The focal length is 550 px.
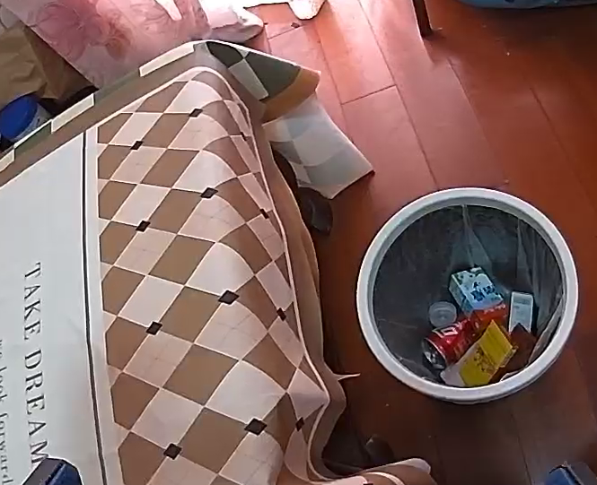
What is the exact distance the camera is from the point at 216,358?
1.516ft

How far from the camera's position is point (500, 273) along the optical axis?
0.726m

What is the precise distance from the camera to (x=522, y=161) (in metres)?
0.895

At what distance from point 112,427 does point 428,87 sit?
2.796 ft

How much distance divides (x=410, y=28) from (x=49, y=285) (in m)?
0.908

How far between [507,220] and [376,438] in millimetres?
388

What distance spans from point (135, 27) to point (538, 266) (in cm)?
98.3

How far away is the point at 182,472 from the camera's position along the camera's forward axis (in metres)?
0.429

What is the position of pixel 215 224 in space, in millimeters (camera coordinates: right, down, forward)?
(-79, -18, 525)

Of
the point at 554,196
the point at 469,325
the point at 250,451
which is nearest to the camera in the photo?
the point at 250,451

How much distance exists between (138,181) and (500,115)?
670mm

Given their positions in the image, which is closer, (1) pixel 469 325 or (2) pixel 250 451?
(2) pixel 250 451

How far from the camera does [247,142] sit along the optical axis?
0.664 meters

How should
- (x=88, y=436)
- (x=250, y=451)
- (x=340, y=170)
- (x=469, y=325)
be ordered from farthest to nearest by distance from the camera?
(x=340, y=170)
(x=469, y=325)
(x=88, y=436)
(x=250, y=451)

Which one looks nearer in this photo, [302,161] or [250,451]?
[250,451]

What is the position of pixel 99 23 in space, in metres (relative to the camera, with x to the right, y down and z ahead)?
(-0.439, -0.494, 1.110)

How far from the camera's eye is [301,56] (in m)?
1.209

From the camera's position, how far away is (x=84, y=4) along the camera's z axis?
1074mm

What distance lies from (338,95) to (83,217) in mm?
662

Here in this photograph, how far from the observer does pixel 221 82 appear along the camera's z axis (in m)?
0.659

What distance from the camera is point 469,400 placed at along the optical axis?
525mm

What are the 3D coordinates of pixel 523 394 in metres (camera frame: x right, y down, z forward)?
(0.329, 0.215, 0.740)

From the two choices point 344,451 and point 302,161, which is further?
point 302,161
